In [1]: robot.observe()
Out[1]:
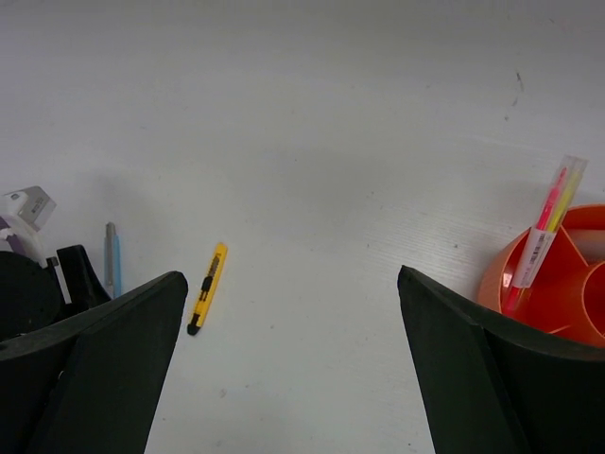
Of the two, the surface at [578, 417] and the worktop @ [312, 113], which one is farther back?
the worktop @ [312, 113]
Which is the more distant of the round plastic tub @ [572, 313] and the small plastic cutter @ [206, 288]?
the small plastic cutter
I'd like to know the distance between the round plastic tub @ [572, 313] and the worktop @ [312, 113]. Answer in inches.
12.9 inches
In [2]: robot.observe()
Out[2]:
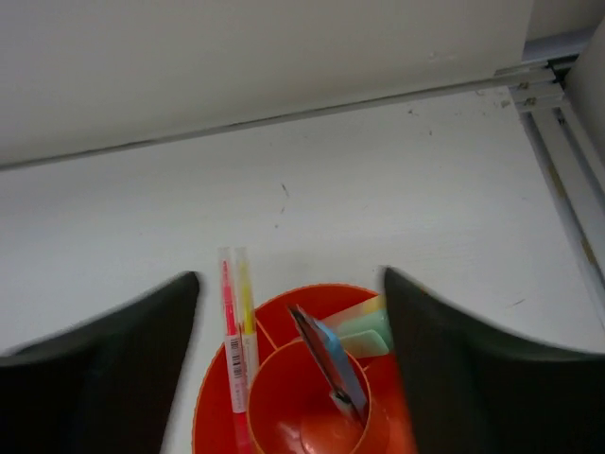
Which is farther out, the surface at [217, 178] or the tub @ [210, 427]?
the surface at [217, 178]
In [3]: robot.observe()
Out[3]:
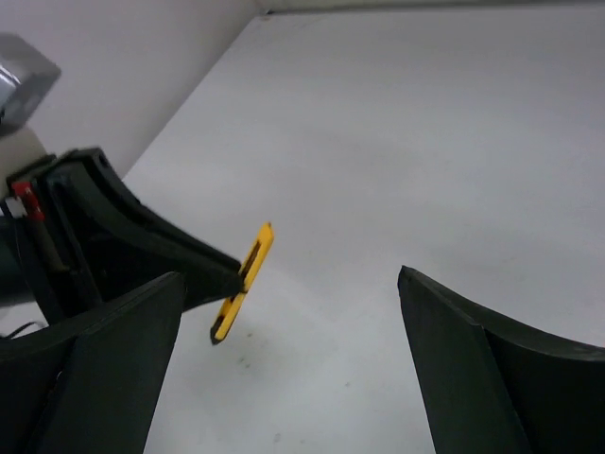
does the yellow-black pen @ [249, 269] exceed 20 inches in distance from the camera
nope
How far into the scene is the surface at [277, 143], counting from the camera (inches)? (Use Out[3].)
21.7 inches
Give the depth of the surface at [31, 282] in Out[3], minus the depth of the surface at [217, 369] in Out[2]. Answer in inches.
-1.7 inches
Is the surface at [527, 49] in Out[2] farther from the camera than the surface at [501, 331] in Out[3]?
yep
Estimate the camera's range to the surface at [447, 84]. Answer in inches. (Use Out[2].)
18.5 inches
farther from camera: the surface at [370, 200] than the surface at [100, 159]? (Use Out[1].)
nope
